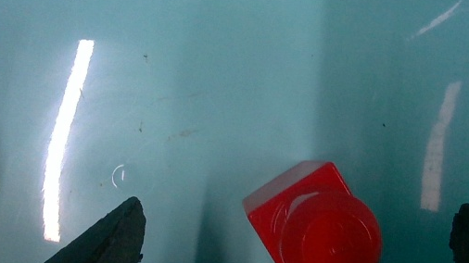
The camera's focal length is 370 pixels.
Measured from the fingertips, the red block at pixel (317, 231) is 10 millimetres away.
